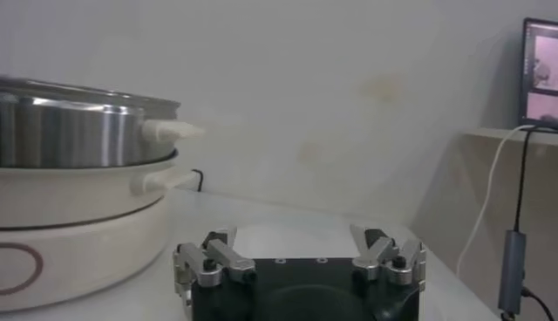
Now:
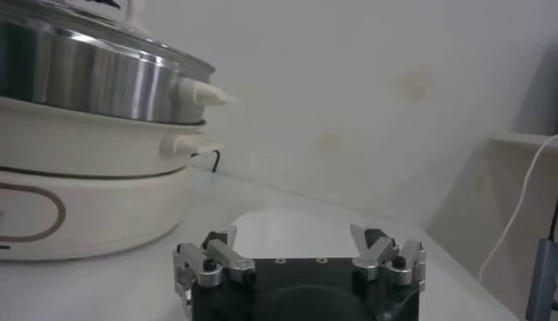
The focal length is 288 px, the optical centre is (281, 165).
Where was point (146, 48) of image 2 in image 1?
[108, 101]
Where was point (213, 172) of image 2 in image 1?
[198, 191]
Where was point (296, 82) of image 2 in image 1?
[270, 97]
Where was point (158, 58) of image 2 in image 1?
[121, 107]
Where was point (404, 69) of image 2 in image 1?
[371, 75]
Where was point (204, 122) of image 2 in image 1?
[176, 154]
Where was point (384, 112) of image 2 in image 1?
[356, 118]
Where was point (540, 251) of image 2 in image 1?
[505, 241]
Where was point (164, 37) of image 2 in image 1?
[138, 66]
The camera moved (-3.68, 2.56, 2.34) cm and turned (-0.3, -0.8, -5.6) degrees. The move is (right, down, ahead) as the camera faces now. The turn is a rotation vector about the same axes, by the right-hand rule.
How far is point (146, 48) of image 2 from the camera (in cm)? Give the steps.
In image 1: (108, 101)
Lens distortion: small
Without the rotation = (108, 101) rotated by (0.3, 0.8, 5.6) degrees = (120, 84)
Shift in y = 84 − 48 = 36 px
Pixels from centre = 84 − 165 = -81 px
Depth = (focal length × move down − pixels from centre × move ahead) / shift = (288 × 2.56 − (-81) × 2.34) / 36 = (737.28 − (-189.54)) / 36 = 926.82 / 36 = 25.7 cm
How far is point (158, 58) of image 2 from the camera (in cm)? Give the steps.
In image 1: (121, 107)
Lens distortion: small
Without the rotation = (121, 107) rotated by (0.3, 0.8, 5.6) degrees = (132, 91)
Shift in y = 91 − 58 = 33 px
Pixels from centre = 91 − 165 = -74 px
Depth = (focal length × move down − pixels from centre × move ahead) / shift = (288 × 2.56 − (-74) × 2.34) / 33 = (737.28 − (-173.16)) / 33 = 910.44 / 33 = 27.6 cm
